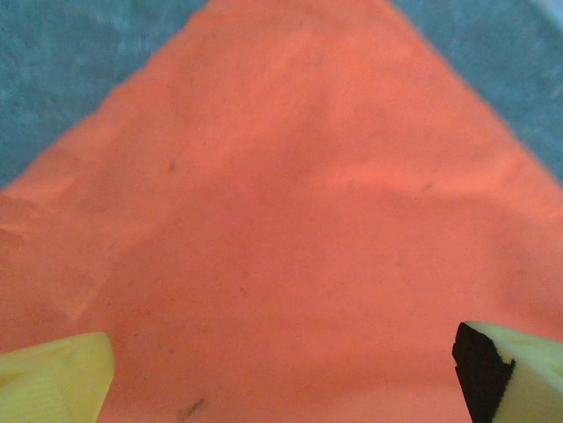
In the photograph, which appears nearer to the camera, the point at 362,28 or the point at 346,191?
the point at 346,191

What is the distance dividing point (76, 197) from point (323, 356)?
0.510 feet

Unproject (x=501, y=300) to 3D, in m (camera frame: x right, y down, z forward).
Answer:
(0.172, 0.067, 0.262)

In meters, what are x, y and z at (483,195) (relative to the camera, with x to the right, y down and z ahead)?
(0.165, -0.014, 0.275)

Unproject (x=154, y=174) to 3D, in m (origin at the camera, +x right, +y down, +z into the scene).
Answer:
(-0.064, -0.020, 0.180)

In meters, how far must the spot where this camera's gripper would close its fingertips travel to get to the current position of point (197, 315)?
0.09

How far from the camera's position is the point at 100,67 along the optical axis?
17.9 cm

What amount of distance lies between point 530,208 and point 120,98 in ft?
1.07

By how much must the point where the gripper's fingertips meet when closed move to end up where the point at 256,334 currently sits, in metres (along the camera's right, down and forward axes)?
(-0.012, 0.031, 0.092)

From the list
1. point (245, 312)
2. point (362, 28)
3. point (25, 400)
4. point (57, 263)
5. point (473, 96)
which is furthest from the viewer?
point (473, 96)

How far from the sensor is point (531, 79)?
1.085ft

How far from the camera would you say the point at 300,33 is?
0.23 metres

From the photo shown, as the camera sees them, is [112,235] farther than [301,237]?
No

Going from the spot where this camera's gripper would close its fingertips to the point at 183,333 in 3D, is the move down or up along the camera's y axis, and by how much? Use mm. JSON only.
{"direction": "down", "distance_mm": 26}

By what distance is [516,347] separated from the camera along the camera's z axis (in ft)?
0.24

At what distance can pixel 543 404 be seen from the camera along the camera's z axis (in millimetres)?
64

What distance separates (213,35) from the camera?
0.21 meters

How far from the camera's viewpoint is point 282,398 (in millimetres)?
185

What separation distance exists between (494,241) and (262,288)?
0.647ft

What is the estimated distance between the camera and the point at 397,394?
0.21 meters

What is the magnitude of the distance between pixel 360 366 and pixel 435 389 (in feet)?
0.20

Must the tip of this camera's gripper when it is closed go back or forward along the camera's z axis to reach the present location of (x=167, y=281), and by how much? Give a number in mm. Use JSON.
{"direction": "forward", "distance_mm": 80}

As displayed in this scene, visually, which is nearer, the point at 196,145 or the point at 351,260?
the point at 196,145

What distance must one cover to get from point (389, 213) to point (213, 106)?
134 millimetres

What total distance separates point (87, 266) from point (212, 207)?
6.7cm

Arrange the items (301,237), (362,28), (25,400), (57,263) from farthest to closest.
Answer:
(362,28) > (301,237) > (57,263) > (25,400)

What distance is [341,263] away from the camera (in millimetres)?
214
